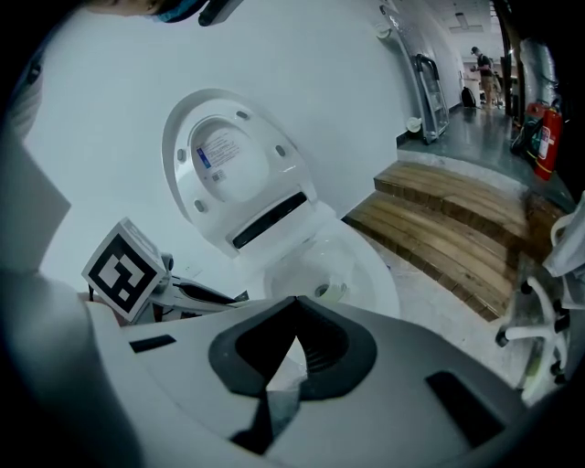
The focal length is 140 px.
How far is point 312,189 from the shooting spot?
18.73 inches

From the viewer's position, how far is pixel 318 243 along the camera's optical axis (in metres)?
0.54

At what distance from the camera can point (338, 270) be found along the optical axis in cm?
50.5

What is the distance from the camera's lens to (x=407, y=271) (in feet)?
1.89

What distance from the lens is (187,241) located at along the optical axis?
547 mm

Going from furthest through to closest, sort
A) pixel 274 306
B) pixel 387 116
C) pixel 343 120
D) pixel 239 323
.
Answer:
pixel 387 116, pixel 343 120, pixel 274 306, pixel 239 323

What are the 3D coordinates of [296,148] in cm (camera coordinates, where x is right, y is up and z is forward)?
(0.6, 27.2, 41.4)

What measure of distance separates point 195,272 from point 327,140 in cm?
100.8

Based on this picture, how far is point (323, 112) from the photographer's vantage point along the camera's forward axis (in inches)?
22.31

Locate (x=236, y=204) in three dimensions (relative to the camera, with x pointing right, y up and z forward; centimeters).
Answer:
(-17.7, 8.1, 39.5)

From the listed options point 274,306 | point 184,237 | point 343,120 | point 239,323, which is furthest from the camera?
point 343,120

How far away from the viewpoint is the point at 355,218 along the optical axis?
87.1cm

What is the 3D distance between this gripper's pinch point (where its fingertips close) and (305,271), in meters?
0.47

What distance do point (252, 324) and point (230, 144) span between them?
1.758 feet

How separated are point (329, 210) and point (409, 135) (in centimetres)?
123.9

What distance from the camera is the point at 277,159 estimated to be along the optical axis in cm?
39.4

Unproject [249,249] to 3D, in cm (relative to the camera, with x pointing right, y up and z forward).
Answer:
(-15.1, -6.1, 44.9)

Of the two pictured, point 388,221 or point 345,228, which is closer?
point 345,228

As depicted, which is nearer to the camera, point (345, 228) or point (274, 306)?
point (274, 306)

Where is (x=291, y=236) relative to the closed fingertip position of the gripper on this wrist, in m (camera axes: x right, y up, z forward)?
(-0.006, 0.035, 0.365)

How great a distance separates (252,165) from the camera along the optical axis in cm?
44.2

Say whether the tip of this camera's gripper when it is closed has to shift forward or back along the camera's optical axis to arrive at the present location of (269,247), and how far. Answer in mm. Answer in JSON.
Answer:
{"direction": "forward", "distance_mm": 355}

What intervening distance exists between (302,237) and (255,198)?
19.9 centimetres

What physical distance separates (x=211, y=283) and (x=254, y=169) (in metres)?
0.68

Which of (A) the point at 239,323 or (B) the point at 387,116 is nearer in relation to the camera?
(A) the point at 239,323

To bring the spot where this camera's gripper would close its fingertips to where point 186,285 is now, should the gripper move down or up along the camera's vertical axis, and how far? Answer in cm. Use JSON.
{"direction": "down", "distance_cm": 2.5}

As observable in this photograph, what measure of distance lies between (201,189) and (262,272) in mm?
329
